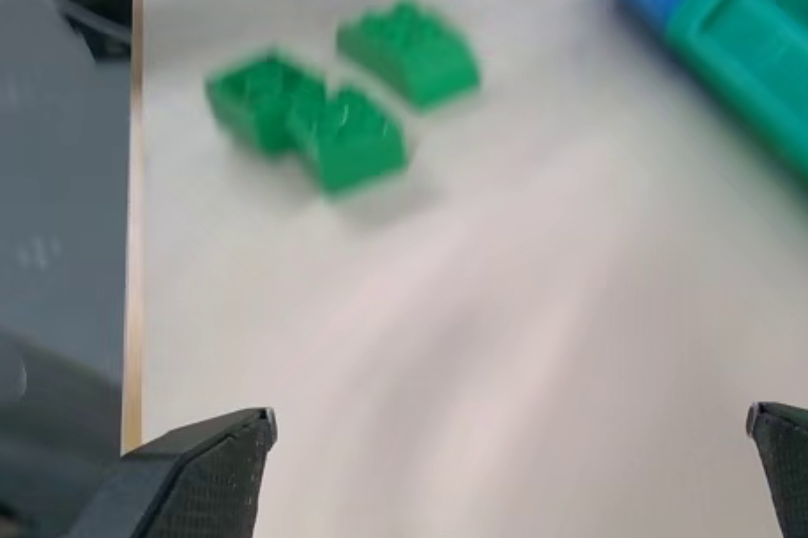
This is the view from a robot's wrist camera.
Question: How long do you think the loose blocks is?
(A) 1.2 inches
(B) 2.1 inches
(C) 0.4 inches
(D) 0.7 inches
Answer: B

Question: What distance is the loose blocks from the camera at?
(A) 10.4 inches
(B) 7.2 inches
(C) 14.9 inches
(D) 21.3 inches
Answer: A

